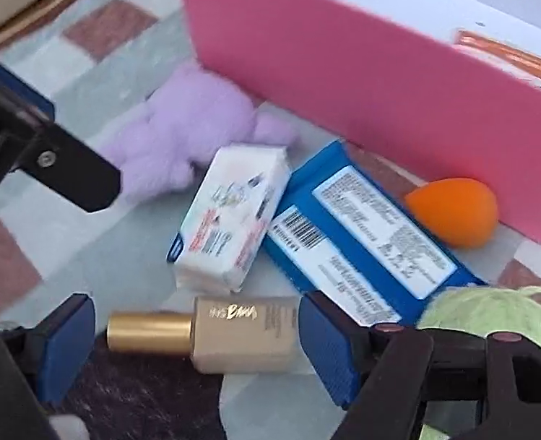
* **the pink box at (381, 89) depth estimate:** 11.5 inches
* **white carton in view:** Yes
* **3D dist the purple plush at (185, 133) to point (170, 204):** 1.8 inches
